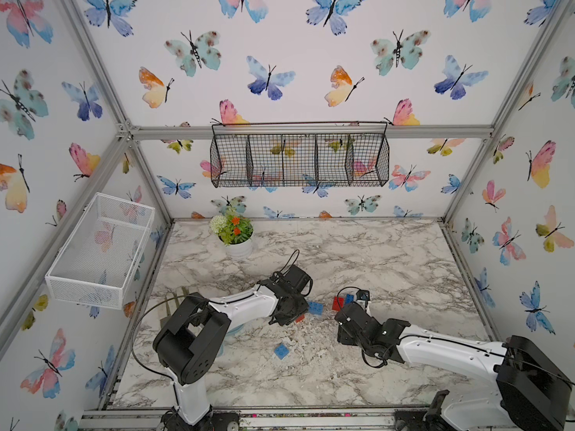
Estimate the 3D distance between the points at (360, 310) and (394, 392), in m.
0.324
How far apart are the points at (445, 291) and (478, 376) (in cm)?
58.7
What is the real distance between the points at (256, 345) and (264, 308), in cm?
32.0
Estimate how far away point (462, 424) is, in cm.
60.8
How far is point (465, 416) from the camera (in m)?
0.586
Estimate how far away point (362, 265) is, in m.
1.088
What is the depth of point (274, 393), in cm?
81.4
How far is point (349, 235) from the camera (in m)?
1.183
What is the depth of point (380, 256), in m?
1.112
